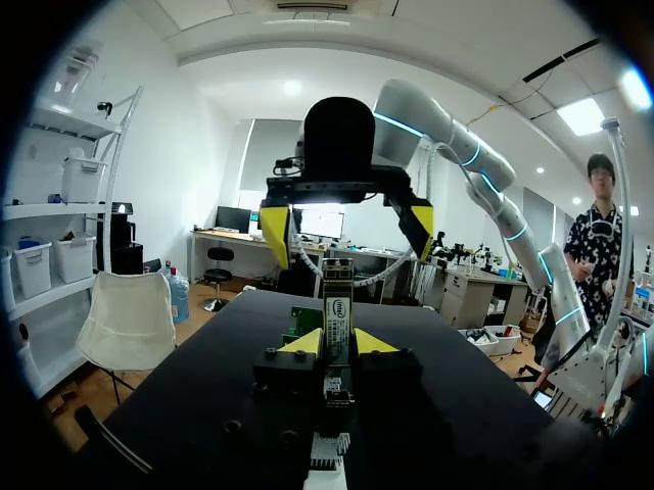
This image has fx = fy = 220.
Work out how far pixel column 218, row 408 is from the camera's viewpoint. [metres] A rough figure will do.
0.20 m, roughly.

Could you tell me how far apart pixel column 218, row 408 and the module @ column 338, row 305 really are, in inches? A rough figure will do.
That's roughly 10 in.

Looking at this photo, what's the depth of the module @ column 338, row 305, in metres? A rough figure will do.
0.11 m or so.

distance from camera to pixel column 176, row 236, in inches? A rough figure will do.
Its depth is about 81 in.

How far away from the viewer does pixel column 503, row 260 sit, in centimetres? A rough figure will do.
It's about 252 cm away.

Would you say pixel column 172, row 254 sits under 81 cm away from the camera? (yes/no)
no

